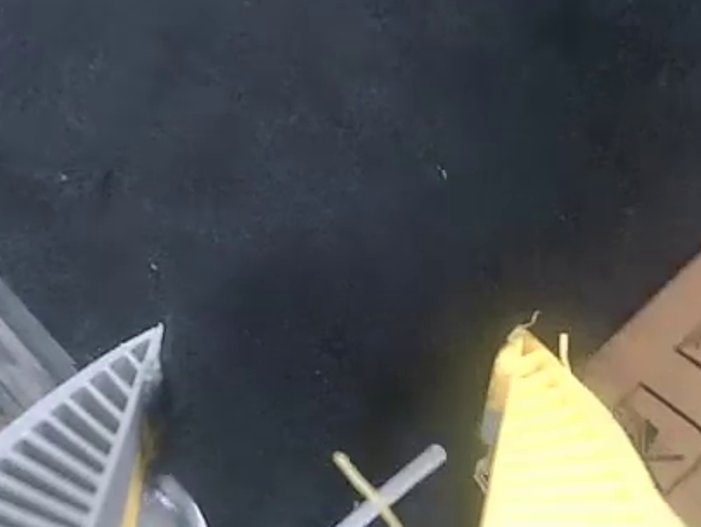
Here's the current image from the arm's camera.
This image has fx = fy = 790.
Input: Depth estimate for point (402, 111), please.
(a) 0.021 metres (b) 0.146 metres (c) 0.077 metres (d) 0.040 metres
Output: b
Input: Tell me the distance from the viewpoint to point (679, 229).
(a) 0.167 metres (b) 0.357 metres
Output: a
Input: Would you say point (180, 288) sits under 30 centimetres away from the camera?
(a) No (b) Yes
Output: b
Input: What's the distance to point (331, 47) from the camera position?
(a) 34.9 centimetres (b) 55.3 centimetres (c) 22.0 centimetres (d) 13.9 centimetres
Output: d
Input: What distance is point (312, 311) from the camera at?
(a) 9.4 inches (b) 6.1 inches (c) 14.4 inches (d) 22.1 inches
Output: b
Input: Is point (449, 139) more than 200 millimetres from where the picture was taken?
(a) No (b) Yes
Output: a
